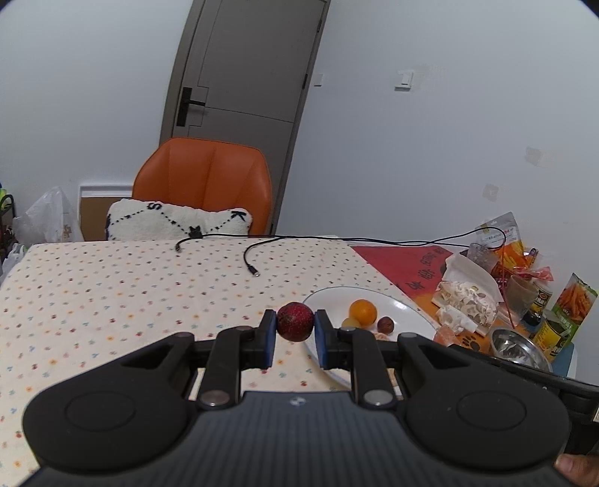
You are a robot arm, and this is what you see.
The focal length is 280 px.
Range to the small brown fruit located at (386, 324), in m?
~0.374 m
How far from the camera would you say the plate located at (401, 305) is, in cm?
~40.5 cm
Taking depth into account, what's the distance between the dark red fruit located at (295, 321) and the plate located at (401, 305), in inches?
~12.1 in
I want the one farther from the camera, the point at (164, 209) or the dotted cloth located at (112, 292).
the point at (164, 209)
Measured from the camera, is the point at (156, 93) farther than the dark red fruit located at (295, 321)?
yes
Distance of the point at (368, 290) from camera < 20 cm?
no
